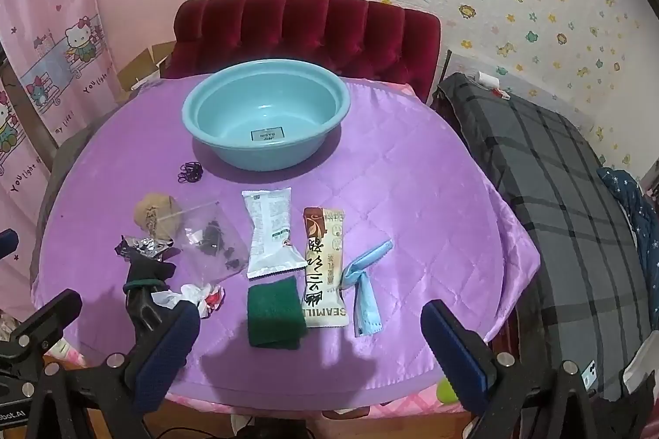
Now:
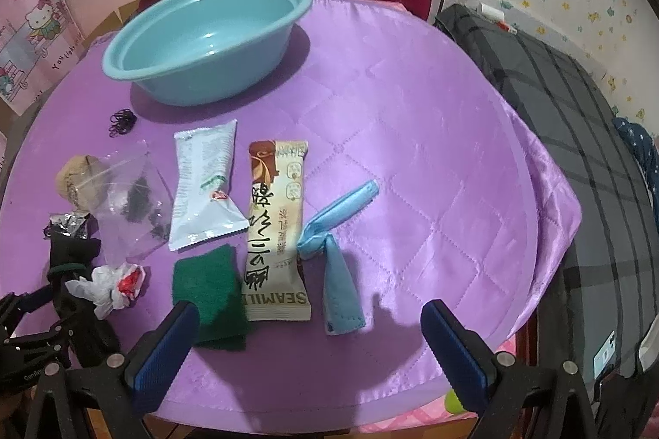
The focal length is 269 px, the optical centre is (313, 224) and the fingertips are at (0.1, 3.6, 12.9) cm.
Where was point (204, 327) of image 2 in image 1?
[272, 331]
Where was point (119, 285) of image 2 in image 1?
[206, 299]
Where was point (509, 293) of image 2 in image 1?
[480, 315]
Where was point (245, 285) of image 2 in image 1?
[305, 303]
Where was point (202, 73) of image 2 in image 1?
[274, 150]
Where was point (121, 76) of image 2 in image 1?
[204, 139]
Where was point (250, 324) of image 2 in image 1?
[307, 330]
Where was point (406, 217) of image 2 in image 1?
[408, 264]
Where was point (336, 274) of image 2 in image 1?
[367, 297]
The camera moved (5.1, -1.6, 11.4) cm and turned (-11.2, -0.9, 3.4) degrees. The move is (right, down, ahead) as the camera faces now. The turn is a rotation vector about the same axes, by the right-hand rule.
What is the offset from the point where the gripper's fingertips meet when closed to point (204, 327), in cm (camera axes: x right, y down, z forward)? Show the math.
In image 1: (272, 331)
Lens distortion: too large to triangulate
Depth ≈ 18.9 cm
Right of the camera ≈ -8.6 cm
Down from the camera ≈ 8.1 cm
From the fingertips = (right, down, depth) - fingertips = (-8.6, 8.1, 18.9) - (0.1, 3.6, 12.9) = (-8.7, 4.5, 6.0) cm
Between the fingers? no
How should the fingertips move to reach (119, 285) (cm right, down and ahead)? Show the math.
In image 1: (206, 299)
Lens distortion: too large to triangulate
Depth ≈ 18.0 cm
Right of the camera ≈ -16.4 cm
Down from the camera ≈ 5.1 cm
From the fingertips = (right, down, depth) - fingertips = (-16.4, 5.1, 18.0) - (0.1, 3.6, 12.9) = (-16.5, 1.5, 5.1) cm
Between the fingers? no
